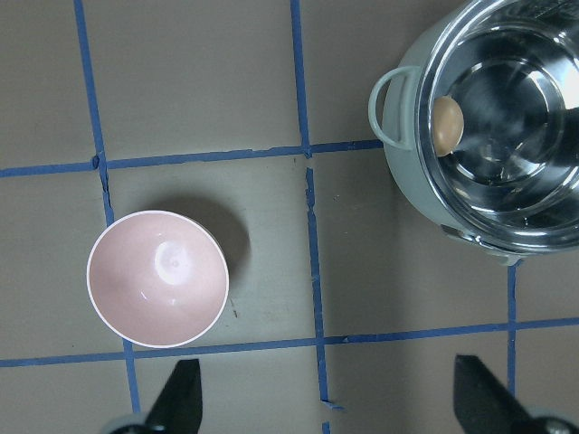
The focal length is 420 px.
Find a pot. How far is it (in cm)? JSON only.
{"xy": [501, 193], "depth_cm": 45.4}
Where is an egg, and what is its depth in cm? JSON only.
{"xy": [447, 113], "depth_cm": 40.8}
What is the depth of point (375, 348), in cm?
52.6
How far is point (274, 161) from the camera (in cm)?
49.0
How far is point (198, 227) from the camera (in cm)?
42.7
